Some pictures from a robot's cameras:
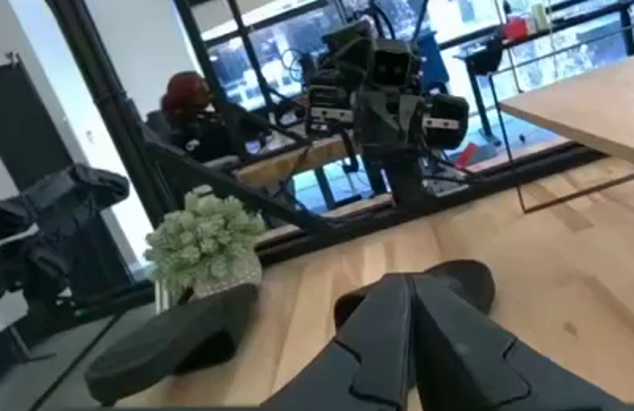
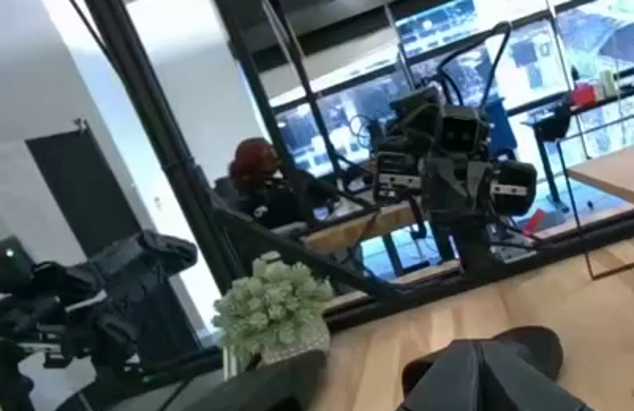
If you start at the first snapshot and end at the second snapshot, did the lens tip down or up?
Up
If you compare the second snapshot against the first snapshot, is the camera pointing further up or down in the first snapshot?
Down
